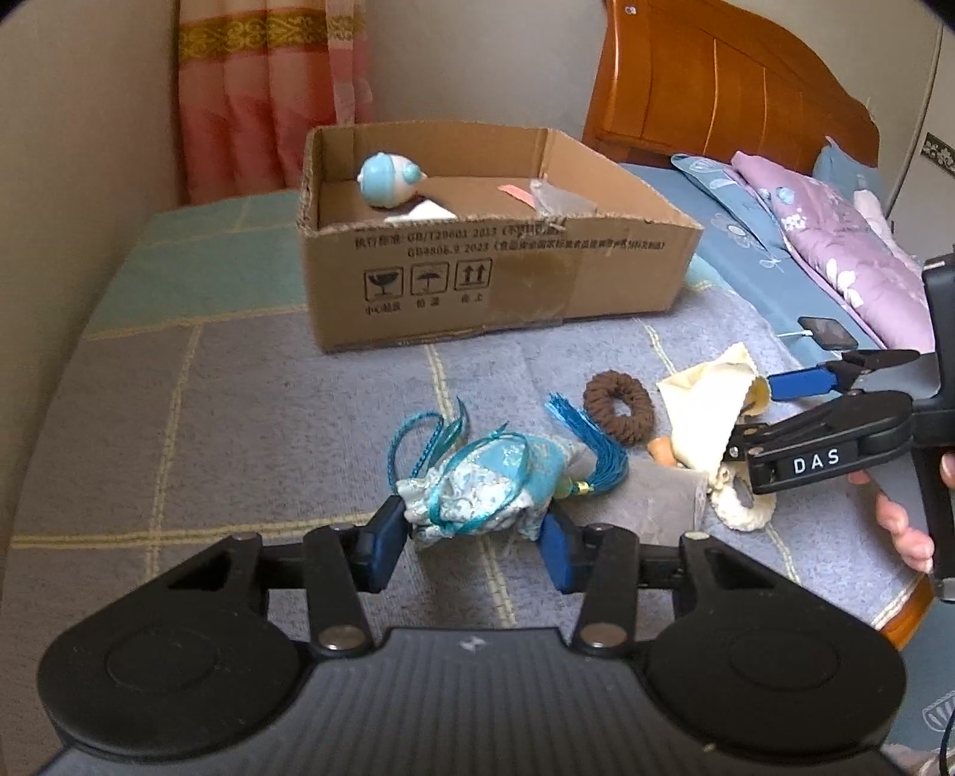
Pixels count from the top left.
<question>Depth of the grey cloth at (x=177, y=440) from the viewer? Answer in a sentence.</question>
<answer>The grey cloth at (x=177, y=440) lies at roughly 0.190 m from the camera.</answer>
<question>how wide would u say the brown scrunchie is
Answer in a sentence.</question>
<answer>Edge to edge, the brown scrunchie spans 0.043 m.</answer>
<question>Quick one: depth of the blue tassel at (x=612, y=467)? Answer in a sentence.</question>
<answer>The depth of the blue tassel at (x=612, y=467) is 0.186 m.</answer>
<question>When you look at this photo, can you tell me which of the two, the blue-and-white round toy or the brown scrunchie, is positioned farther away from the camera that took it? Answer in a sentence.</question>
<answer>As for the blue-and-white round toy and the brown scrunchie, the farther away is the blue-and-white round toy.</answer>
